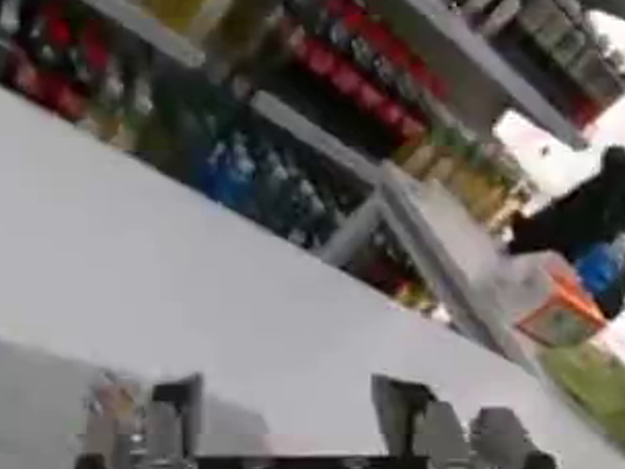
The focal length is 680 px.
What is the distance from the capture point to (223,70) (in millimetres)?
1244

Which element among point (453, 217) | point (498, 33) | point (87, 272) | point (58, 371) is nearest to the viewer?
point (58, 371)

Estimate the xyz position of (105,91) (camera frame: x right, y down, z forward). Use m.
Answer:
(-0.396, -0.273, 1.265)

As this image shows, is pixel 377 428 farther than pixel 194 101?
No

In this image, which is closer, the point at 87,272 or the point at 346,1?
the point at 87,272

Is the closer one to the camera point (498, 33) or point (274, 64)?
point (274, 64)

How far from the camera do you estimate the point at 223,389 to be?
0.405 m

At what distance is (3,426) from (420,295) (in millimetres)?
1678

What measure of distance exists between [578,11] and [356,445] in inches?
55.59

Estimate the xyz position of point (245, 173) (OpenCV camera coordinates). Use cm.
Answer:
(-14.8, -13.1, 146.6)

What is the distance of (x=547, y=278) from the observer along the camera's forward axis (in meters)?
1.085

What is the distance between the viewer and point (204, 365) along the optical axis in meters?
0.409

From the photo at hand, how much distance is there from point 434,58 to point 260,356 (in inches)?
60.52

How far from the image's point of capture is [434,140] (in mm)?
1618

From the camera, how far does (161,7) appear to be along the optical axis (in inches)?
48.42

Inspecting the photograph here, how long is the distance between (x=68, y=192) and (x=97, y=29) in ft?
3.188

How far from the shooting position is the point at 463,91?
1965mm

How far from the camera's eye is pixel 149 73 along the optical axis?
141.9cm

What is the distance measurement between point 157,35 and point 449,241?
653 millimetres

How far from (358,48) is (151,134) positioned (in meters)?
0.468

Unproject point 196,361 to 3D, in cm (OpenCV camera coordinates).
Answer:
(-7.1, 7.7, 40.8)

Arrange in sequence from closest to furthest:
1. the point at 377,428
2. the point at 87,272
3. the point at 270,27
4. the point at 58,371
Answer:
the point at 58,371 < the point at 87,272 < the point at 377,428 < the point at 270,27

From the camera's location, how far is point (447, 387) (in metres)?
0.669
